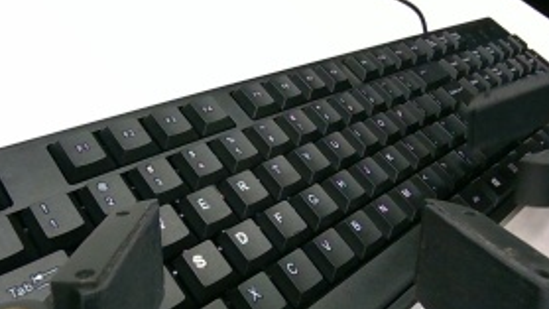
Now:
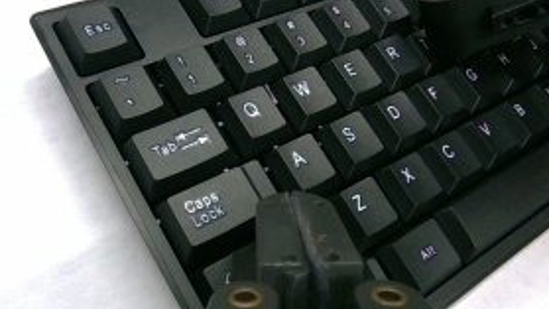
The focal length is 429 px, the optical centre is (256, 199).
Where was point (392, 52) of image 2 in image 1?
[242, 185]
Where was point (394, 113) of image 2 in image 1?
[242, 238]
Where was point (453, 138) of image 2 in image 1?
[297, 256]
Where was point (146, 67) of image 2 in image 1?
[11, 216]
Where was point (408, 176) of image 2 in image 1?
[254, 294]
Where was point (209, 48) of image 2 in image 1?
[74, 194]
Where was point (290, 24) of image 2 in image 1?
[149, 168]
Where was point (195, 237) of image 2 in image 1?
out of view
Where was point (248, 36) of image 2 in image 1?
[110, 181]
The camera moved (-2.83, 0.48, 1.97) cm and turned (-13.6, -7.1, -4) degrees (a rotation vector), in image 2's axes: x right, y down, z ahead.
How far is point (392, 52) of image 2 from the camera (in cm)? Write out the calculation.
Match in image 1: (242, 185)
Lens distortion: small
Without the rotation = (242, 185) rotated by (13.6, 7.1, 4) degrees = (301, 81)
Shift in x = 301 - 392 = -91 px
Pixels from centre = 301 - 256 = 45 px
Depth = (focal length * move right - pixels from centre * move ahead) / shift = (429 * (-2.83) - 45 * 1.97) / (-91) = (-1214.07 - 88.65) / (-91) = -1302.72 / (-91) = 14.3 cm
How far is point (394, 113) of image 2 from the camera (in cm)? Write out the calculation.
Match in image 1: (242, 238)
Lens distortion: small
Without the rotation = (242, 238) rotated by (13.6, 7.1, 4) degrees = (296, 136)
Shift in x = 296 - 394 = -98 px
Pixels from centre = 296 - 256 = 40 px
Depth = (focal length * move right - pixels from centre * move ahead) / shift = (429 * (-2.83) - 40 * 1.97) / (-98) = (-1214.07 - 78.8) / (-98) = -1292.87 / (-98) = 13.2 cm
